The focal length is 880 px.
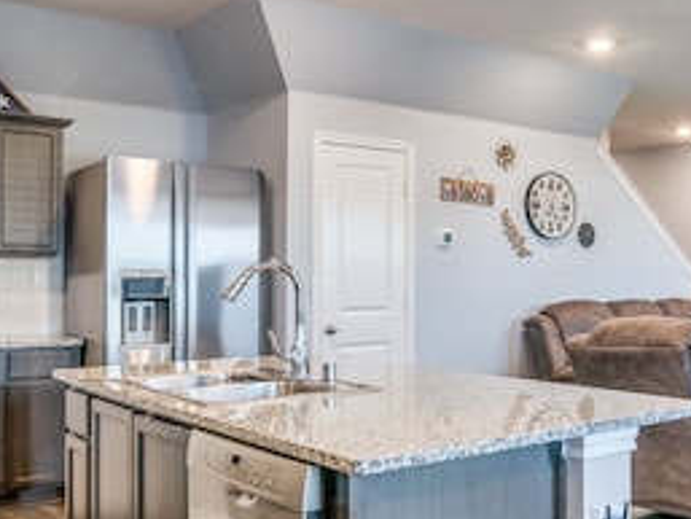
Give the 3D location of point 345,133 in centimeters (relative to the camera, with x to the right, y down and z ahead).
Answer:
(3, -80, 568)

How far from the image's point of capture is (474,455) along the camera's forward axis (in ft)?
6.24

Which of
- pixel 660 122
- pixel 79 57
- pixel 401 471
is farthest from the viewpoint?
pixel 660 122

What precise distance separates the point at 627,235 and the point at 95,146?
168 inches

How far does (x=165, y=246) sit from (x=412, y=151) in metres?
1.78

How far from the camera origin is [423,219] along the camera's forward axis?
19.9ft

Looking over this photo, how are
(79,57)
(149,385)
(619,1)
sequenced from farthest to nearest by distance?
(79,57) > (619,1) > (149,385)

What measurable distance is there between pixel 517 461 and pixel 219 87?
433 centimetres

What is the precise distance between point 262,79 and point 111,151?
1155mm

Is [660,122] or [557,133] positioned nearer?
[557,133]

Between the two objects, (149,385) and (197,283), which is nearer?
(149,385)

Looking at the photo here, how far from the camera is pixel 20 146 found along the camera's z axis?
210 inches

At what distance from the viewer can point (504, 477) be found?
80.0 inches

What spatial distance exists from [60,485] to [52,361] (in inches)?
27.6

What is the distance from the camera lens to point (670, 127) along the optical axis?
8320mm

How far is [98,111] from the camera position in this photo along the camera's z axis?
592cm

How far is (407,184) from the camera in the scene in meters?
5.96

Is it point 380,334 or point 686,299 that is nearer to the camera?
point 380,334

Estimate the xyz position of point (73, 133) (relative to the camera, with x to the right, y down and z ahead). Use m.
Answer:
(-1.63, -0.78, 5.86)

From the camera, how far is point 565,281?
6.86 metres

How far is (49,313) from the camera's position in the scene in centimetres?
569

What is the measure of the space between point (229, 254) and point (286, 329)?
58cm

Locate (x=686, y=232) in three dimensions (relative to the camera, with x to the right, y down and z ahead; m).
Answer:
(3.73, -0.30, 9.11)
